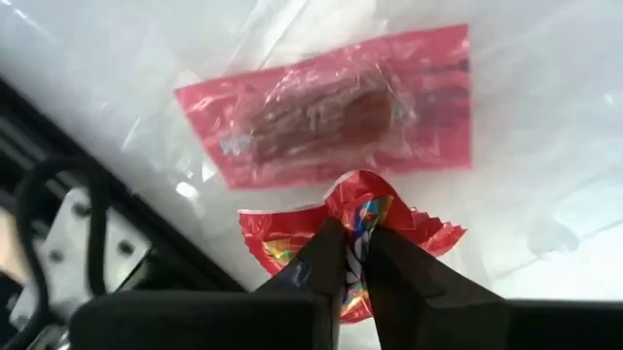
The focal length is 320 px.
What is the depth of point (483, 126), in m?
0.113
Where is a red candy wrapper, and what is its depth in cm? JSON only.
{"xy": [362, 108], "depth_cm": 12.0}
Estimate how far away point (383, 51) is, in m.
0.110
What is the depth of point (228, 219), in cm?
16.8
